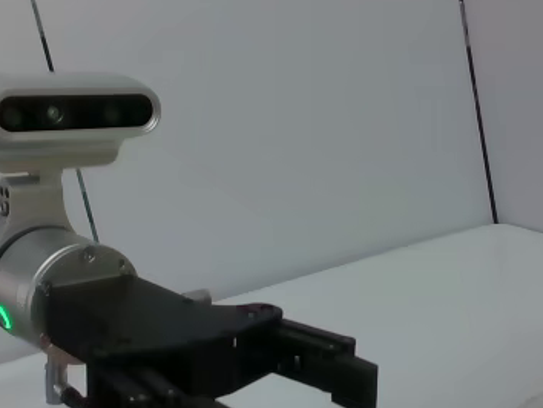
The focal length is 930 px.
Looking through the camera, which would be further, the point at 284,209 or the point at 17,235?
the point at 284,209

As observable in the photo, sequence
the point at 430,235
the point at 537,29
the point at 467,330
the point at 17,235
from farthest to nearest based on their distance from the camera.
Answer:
the point at 430,235 > the point at 537,29 > the point at 467,330 > the point at 17,235

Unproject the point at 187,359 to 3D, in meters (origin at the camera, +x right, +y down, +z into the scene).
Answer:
(-0.030, 0.056, 0.332)

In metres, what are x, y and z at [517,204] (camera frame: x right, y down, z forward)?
(0.245, 0.001, 0.928)

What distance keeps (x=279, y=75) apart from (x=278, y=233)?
15.2 cm

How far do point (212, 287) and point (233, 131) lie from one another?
15.2cm

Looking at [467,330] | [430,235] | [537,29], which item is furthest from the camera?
[430,235]

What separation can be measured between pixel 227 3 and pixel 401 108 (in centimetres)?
20.1

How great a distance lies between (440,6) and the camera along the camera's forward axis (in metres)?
0.92

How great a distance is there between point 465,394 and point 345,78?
1.313ft

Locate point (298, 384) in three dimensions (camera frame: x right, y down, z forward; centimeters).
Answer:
(1.9, 12.7, 65.1)

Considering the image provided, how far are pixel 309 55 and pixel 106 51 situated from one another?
190 millimetres

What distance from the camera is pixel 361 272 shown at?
88.8 cm

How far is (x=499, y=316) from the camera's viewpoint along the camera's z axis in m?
0.71

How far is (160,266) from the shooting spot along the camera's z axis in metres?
0.88

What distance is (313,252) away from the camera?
91.8 cm

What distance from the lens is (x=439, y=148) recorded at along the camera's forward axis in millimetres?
939

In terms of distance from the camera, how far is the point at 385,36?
2.967ft

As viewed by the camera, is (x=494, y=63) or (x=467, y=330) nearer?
(x=467, y=330)

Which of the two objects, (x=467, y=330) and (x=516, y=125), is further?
(x=516, y=125)

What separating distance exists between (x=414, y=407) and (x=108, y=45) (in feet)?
1.43

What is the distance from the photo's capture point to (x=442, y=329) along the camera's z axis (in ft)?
2.31

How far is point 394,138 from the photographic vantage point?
0.92 meters
